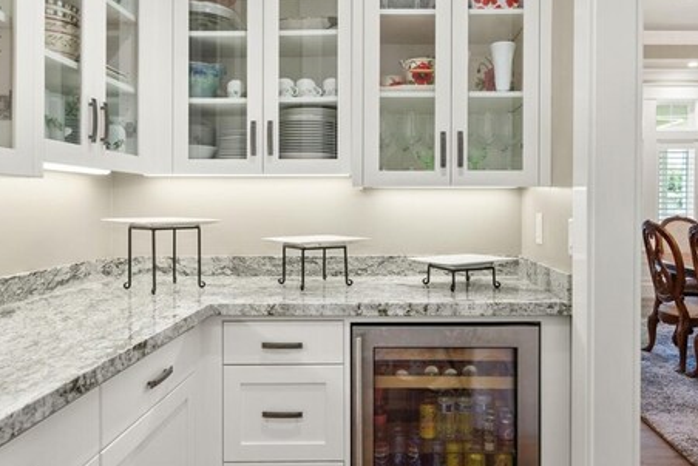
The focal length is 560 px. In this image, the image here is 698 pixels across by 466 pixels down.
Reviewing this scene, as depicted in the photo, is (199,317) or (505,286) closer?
(199,317)

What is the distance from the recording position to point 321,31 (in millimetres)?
2299

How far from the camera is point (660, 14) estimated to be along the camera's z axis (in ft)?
16.6

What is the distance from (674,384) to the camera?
361 cm

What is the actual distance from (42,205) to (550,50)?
1941 millimetres

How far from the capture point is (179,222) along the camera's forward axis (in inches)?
83.8

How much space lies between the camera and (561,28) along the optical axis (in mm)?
1949

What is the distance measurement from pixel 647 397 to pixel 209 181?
9.46 feet

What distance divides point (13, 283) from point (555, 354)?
5.89 feet

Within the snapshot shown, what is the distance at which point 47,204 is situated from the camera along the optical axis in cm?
212

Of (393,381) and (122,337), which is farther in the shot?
(393,381)

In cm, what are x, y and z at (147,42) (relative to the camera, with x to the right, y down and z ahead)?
(-78, -75, 224)

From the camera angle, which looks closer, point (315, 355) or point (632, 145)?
point (632, 145)

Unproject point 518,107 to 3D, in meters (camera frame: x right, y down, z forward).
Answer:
(0.65, -0.48, 2.12)

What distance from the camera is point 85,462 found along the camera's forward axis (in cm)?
118

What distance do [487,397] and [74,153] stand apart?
154cm

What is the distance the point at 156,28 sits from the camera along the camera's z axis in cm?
227

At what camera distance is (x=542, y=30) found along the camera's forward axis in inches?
80.9

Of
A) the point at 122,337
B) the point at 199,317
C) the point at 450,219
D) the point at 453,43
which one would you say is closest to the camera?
the point at 122,337

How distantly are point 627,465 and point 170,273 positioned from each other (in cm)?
193

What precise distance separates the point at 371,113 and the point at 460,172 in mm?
412

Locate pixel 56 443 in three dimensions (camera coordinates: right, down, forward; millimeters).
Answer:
(-531, 383, 1078)

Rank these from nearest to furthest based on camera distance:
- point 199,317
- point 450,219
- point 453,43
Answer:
point 199,317 → point 453,43 → point 450,219
